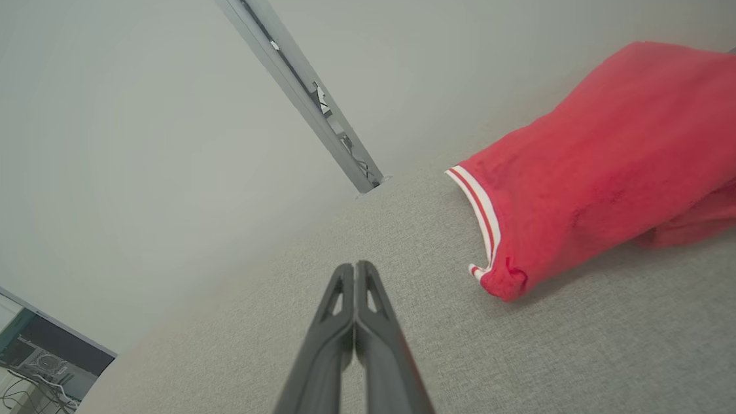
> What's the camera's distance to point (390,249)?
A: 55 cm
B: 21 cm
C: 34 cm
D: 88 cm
C
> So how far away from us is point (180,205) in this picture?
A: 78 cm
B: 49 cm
A
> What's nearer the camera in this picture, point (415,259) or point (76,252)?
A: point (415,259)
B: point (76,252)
A
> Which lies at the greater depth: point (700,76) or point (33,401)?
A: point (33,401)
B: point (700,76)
A
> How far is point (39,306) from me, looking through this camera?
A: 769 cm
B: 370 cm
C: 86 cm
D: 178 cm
C
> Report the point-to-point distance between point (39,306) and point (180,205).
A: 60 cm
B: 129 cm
A
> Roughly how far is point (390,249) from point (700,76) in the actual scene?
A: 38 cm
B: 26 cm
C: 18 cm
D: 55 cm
B
